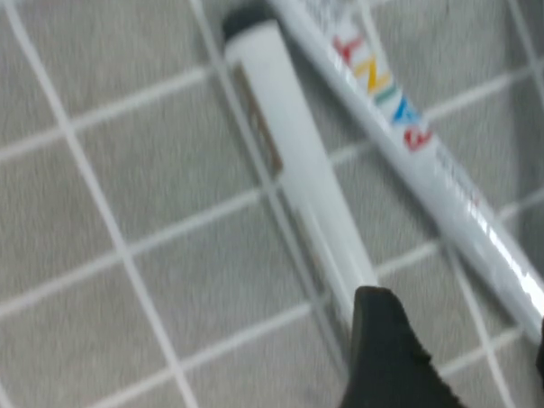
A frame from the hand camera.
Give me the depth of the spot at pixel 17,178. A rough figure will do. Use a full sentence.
Relative to the camera, the spot at pixel 17,178 sits at a depth of 15 centimetres.
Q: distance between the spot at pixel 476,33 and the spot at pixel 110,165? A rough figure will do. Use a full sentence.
The straight-line distance between the spot at pixel 476,33 and the spot at pixel 110,165 is 12 centimetres.
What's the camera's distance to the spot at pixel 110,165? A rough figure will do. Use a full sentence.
In camera coordinates, the spot at pixel 110,165 has a depth of 16 centimetres.
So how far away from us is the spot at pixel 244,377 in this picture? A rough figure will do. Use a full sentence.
Relative to the camera, the spot at pixel 244,377 sits at a depth of 17 centimetres.
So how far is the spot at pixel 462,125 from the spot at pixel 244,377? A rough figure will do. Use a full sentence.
distance from the spot at pixel 462,125 to the spot at pixel 244,377 is roughly 10 centimetres
